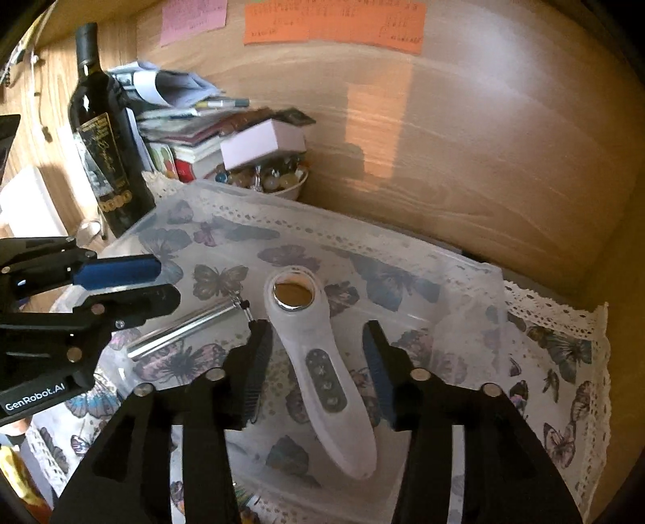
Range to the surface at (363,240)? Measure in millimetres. 243 millimetres.
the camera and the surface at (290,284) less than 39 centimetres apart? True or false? True.
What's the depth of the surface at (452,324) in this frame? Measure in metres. 0.187 metres.
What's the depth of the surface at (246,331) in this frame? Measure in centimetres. 17.4 centimetres.
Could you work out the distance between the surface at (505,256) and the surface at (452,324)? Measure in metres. 0.155 metres.
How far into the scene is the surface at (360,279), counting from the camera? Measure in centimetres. 21.7 centimetres.
